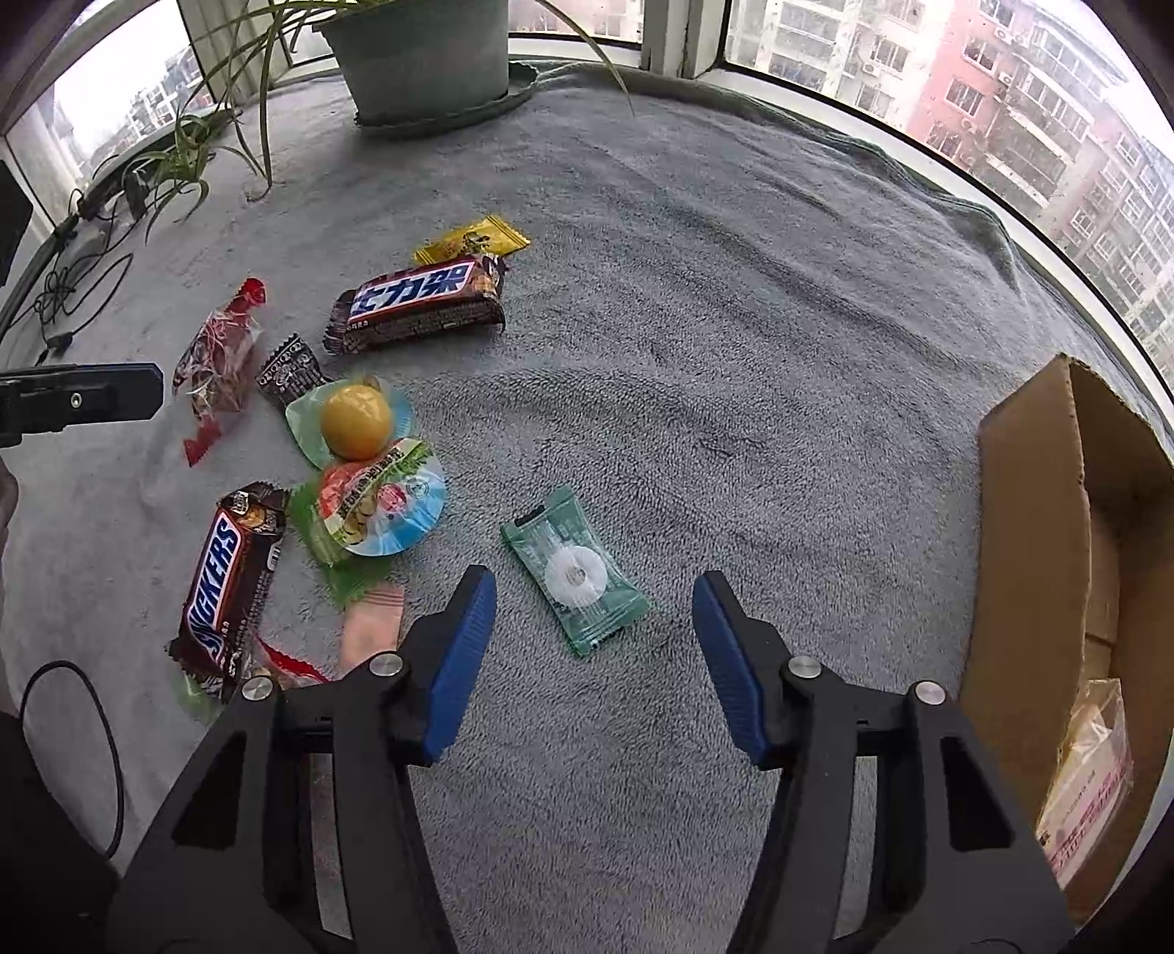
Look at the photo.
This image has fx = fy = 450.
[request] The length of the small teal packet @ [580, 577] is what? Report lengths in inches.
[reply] 1.8in.
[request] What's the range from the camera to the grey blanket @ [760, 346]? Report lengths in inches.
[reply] 6.6in.
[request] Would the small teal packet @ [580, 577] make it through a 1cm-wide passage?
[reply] No.
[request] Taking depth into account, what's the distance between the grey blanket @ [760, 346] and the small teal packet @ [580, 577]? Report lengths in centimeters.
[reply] 11.4cm.
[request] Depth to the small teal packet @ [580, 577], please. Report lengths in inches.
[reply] 5.1in.
